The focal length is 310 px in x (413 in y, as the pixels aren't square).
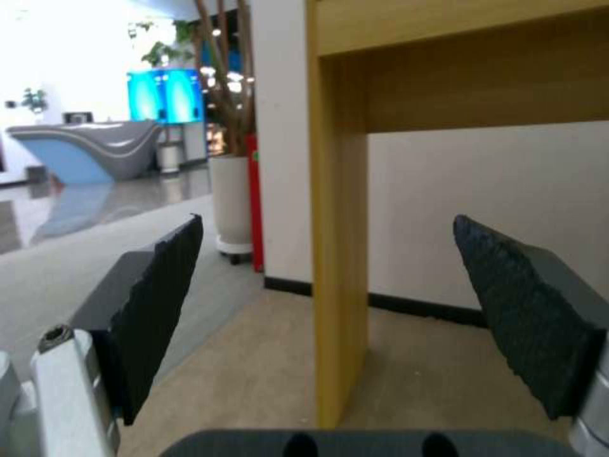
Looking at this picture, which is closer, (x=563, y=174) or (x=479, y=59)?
(x=479, y=59)

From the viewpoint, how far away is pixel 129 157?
6.15 m

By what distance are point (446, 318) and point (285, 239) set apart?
0.71 metres

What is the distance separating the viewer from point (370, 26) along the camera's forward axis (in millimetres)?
540

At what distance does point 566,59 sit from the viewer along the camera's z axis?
0.67m

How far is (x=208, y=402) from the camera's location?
2.866 feet

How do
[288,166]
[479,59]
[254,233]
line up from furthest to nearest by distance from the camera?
[254,233] → [288,166] → [479,59]

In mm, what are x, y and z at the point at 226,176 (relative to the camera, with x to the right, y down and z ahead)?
(-437, -217, 1679)

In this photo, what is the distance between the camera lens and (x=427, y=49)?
0.78 meters

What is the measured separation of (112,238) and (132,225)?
349 millimetres

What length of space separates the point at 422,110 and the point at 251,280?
41.58 inches

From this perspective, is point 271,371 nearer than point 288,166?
Yes

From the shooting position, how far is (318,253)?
0.65 metres

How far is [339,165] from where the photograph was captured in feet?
2.33

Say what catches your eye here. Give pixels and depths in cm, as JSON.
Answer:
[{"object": "desk leg", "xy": [339, 255], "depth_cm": 74.4}]

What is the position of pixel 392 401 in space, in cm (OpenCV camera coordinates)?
(23.8, 35.4, 83.7)

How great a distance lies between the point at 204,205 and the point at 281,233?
7.022 ft

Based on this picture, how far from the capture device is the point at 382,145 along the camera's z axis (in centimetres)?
117.9
